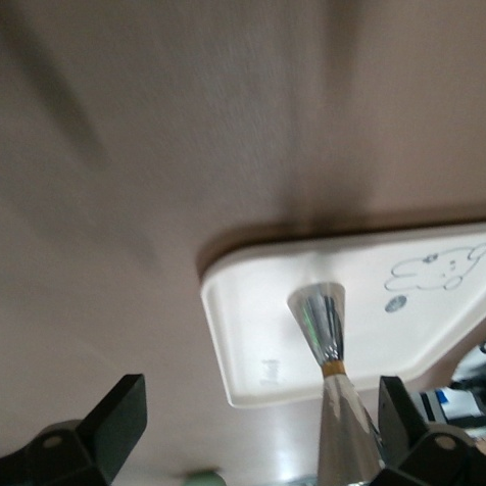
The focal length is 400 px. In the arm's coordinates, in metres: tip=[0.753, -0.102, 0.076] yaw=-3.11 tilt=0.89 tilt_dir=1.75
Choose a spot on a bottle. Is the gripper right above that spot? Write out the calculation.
Bottle: at (320, 321)
Where the gripper would land: (240, 252)
Offset right in the picture ≈ 0.042 m
Offset up in the picture ≈ -0.066 m
Picture right, in the arm's axes = (cos(yaw), sin(yaw)) = (cos(-3.11), sin(-3.11)) = (-1.000, -0.032)
Picture up, in the arm's axes = (-sin(yaw), cos(yaw)) = (0.032, -1.000)
Move = offset right × picture right + offset up × picture up = 0.042 × (-1.000, -0.032) + (-0.066) × (0.032, -1.000) = (-0.044, 0.065) m
Target = tip + move = (0.753, -0.102) + (-0.044, 0.065) = (0.709, -0.037) m
Distance to move = √((-0.044)² + 0.065²) = 0.078 m
Lined up (within 0.02 m)? 0.078 ≥ 0.02, so no
